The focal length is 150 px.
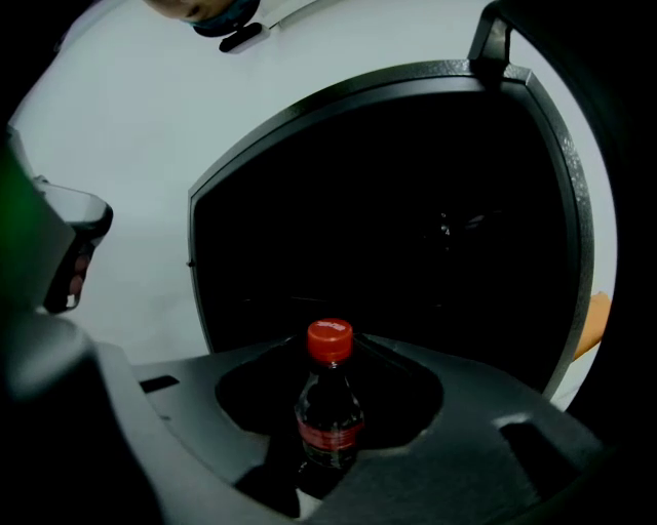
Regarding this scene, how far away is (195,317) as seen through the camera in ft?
1.275

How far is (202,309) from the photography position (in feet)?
0.554

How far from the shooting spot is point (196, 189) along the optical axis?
0.524 feet
